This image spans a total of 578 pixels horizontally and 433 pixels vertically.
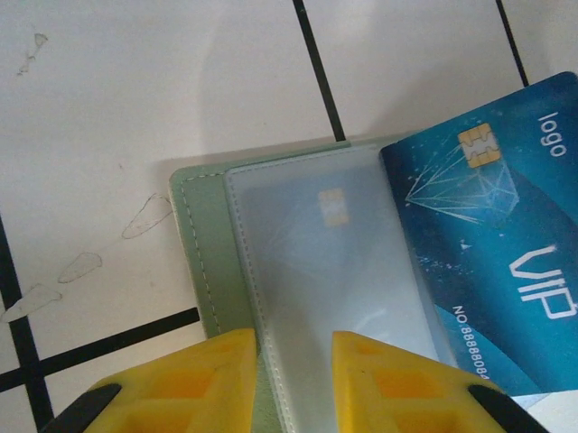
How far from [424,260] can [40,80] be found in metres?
0.12

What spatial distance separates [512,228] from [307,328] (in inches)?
2.49

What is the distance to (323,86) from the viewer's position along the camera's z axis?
0.396ft

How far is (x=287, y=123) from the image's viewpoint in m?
0.11

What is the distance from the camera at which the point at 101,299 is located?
90mm

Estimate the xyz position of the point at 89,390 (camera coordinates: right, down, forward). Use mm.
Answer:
(-35, 31, 63)

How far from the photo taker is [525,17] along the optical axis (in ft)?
0.53

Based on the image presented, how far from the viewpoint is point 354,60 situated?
0.415 feet

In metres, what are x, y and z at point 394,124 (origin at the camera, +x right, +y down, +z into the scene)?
(0.039, -0.034, 0.128)

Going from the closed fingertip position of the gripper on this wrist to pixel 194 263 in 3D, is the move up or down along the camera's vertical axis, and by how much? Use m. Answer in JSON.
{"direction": "up", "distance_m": 0.022}

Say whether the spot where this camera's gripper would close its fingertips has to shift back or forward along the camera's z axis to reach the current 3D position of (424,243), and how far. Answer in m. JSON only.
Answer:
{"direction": "forward", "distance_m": 0.019}

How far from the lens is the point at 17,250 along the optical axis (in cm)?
8.6

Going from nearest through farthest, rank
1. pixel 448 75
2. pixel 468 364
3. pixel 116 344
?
pixel 116 344, pixel 468 364, pixel 448 75

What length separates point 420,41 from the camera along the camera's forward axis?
139 mm

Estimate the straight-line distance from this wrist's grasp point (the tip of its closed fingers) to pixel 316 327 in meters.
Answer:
0.01

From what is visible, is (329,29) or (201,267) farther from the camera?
(329,29)

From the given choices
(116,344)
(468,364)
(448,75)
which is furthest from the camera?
(448,75)

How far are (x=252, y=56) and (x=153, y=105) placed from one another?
0.04 metres

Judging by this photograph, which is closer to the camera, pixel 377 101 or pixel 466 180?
pixel 466 180

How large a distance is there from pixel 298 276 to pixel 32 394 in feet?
0.23

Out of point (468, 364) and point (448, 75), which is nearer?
point (468, 364)

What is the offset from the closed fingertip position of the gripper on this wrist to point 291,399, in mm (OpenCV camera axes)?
(0, 16, 5)

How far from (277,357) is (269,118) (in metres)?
0.07

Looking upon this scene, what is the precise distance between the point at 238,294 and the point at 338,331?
0.094 ft

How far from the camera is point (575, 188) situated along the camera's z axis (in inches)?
3.49

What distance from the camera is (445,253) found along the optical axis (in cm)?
10.9

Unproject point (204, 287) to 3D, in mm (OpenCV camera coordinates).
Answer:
(-23, 19, 98)
